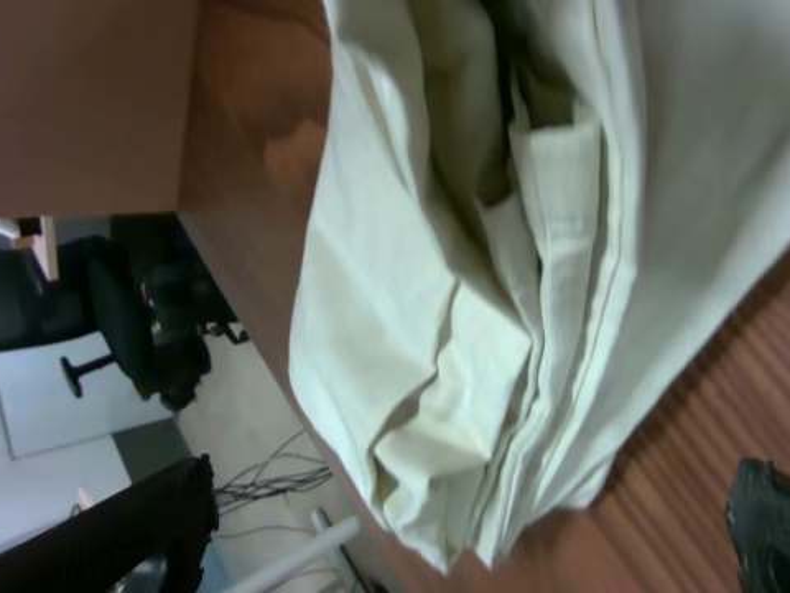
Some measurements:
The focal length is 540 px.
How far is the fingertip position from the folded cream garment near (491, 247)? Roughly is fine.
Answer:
It measures 0.06 m.
